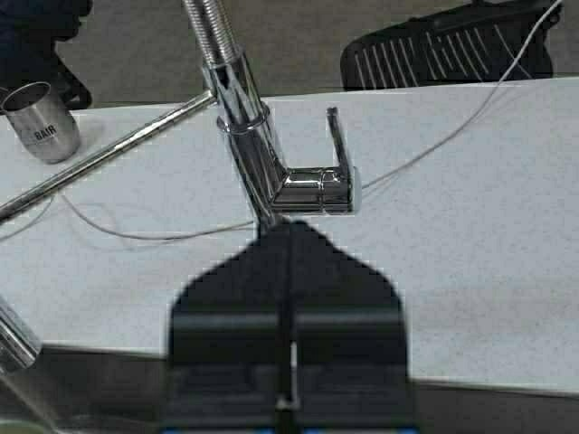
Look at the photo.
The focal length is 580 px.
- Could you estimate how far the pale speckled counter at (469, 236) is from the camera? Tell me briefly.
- 60.5 cm, roughly.
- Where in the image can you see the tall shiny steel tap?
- (263, 163)
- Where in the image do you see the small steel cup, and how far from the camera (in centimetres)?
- (41, 122), 83.0 cm
